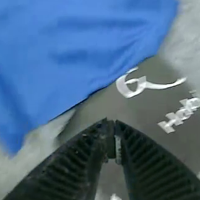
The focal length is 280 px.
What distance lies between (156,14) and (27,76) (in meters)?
0.141

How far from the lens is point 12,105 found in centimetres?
27.6

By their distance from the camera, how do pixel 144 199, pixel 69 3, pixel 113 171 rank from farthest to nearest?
pixel 113 171, pixel 69 3, pixel 144 199

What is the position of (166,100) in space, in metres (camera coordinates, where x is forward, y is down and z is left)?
(0.296, 0.000, -0.071)

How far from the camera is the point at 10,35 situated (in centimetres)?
25.5

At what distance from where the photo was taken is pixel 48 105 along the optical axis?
0.934 ft

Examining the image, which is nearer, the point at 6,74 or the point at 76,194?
the point at 76,194

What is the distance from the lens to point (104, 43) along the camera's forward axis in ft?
0.905

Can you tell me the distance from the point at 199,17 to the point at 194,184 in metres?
0.247

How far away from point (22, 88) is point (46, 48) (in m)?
0.045

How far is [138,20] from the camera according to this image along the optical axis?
27.8 centimetres

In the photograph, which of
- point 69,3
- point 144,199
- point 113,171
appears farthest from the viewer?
point 113,171

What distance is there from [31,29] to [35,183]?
0.619ft

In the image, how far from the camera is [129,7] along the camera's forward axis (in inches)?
10.67

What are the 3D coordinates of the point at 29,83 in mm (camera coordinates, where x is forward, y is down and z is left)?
(273, -16, 65)

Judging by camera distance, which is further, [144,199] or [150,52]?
[150,52]

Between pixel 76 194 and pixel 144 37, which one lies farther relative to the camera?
pixel 144 37

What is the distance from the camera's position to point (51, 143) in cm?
30.0

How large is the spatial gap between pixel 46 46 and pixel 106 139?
16.3cm

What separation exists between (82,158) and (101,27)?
0.610ft

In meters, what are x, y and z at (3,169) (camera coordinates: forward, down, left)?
(0.297, 0.069, 0.094)

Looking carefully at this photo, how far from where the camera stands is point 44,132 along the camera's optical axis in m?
0.294

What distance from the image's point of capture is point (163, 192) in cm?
9.0
